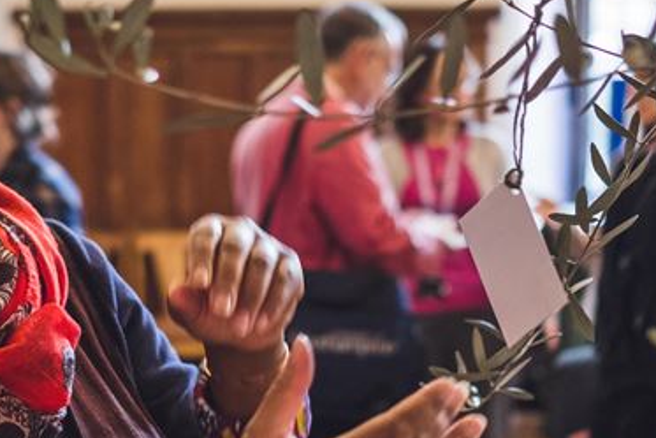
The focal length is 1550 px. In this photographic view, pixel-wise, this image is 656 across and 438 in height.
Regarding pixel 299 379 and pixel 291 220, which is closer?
pixel 299 379

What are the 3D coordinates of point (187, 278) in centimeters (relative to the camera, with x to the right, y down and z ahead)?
(-11, 5, 118)

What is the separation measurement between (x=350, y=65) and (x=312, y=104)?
109 inches

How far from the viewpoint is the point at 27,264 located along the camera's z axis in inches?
50.0

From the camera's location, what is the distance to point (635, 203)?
9.39 ft

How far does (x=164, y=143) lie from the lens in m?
7.05

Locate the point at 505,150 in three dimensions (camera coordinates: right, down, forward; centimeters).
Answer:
(56, -21, 498)

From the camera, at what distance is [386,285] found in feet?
11.2

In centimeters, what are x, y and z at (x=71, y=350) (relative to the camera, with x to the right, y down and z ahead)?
(-21, 11, 124)

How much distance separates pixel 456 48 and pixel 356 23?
291 cm

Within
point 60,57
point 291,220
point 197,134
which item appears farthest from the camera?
point 197,134

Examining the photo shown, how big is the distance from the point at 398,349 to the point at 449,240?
656mm

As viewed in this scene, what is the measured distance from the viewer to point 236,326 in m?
1.20

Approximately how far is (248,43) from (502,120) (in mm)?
1263

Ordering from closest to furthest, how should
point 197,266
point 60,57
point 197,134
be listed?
1. point 60,57
2. point 197,266
3. point 197,134

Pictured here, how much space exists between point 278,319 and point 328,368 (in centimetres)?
208

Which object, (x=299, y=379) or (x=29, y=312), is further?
(x=29, y=312)

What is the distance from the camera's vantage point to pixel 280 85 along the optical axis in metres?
0.82

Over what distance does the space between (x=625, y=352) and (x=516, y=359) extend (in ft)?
6.71

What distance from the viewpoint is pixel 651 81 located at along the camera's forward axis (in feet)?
2.96

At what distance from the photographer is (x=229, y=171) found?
7.00m

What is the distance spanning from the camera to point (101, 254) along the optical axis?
143cm

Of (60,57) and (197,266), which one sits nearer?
(60,57)
